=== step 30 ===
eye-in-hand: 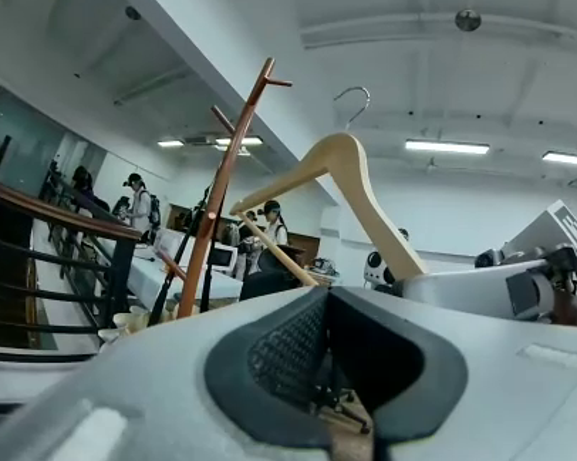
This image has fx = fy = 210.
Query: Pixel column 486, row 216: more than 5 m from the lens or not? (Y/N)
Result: N
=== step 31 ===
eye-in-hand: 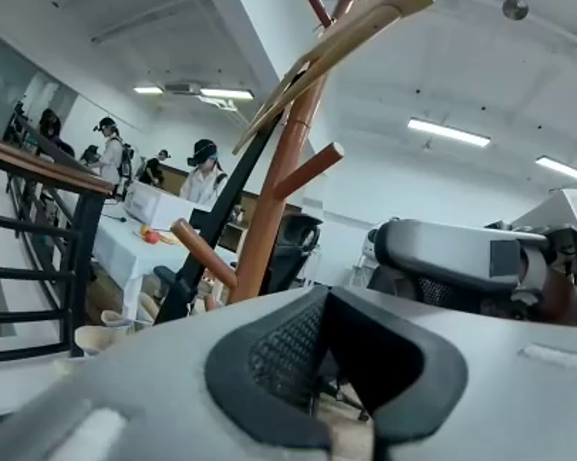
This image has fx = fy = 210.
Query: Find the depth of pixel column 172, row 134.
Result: Looks like 5.03 m.
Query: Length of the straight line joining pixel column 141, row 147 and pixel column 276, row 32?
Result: Best guess: 5.91 m.
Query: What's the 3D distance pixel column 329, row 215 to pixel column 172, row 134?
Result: Just about 4.54 m.
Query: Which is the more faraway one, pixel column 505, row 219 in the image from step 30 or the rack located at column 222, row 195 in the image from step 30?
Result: Pixel column 505, row 219 in the image from step 30 lies farther out.
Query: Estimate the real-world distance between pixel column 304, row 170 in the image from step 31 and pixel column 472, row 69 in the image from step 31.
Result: 3.09 m or so.
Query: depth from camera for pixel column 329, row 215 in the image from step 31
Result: Close to 3.87 m.
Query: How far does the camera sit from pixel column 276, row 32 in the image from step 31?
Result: Estimated at 1.15 m.
